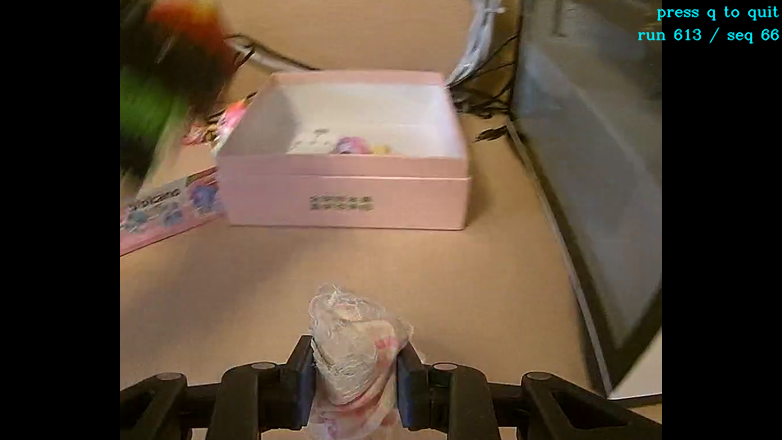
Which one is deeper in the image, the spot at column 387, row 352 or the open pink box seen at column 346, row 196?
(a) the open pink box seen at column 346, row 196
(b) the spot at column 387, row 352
a
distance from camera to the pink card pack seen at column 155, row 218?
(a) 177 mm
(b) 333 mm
b
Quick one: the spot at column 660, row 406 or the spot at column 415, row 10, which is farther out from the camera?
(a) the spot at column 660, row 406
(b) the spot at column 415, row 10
b
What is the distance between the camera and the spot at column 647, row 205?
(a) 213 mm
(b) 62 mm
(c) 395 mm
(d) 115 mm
a
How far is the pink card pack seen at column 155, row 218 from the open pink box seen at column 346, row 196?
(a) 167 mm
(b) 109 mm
a
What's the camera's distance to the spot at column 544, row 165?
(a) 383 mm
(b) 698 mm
a
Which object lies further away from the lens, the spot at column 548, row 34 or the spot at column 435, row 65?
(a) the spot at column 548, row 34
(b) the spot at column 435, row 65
b
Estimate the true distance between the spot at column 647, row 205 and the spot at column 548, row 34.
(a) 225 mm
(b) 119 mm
a
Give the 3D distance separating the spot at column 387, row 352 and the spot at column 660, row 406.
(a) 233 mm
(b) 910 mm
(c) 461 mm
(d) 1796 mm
a
